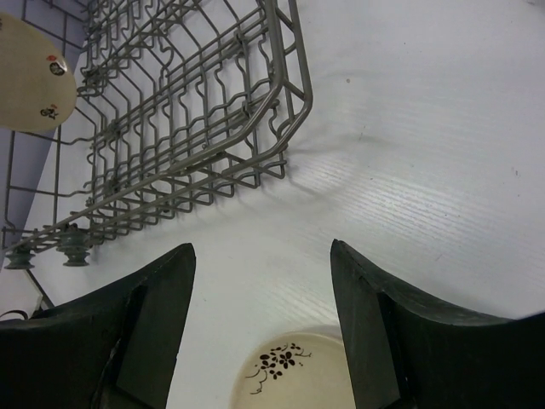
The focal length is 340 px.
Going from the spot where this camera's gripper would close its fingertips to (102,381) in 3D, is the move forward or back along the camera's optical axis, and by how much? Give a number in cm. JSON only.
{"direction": "back", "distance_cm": 7.8}

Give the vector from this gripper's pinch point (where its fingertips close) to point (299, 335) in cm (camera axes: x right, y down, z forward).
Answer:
(2.4, 7.5, 9.8)

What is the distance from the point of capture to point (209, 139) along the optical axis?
341mm

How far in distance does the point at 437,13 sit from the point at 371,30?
48 millimetres

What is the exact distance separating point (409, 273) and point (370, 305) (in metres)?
0.14

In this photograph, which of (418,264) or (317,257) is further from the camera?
(317,257)

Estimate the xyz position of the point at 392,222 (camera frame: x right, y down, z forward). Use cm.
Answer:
(8.1, 1.1, 23.2)

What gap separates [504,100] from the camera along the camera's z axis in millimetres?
204

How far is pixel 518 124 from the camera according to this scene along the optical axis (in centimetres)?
19.8

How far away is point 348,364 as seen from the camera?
11.9cm

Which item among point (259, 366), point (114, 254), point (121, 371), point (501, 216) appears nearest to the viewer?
point (121, 371)

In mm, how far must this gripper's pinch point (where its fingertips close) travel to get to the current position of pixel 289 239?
129

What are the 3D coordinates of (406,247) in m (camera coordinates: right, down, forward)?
(0.088, 0.027, 0.224)

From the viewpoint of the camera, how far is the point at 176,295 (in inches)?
4.85

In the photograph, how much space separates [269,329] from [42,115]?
1.272ft

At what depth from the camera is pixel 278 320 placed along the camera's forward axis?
0.27m

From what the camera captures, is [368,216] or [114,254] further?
[114,254]

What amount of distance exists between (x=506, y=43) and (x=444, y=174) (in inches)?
3.49

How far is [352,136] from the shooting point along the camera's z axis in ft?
0.85

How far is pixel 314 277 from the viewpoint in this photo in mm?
259

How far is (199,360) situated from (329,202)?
19.2 centimetres

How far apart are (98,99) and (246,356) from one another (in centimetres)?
44.5

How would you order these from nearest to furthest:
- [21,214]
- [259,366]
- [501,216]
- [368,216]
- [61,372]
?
[61,372], [501,216], [368,216], [259,366], [21,214]

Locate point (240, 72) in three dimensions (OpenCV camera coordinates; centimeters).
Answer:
(-3.3, -13.4, 33.3)

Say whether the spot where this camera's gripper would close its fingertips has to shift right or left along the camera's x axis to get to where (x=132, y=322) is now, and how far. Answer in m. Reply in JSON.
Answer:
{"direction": "left", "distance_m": 0.031}

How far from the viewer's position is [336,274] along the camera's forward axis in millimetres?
139

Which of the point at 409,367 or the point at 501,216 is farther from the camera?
the point at 501,216
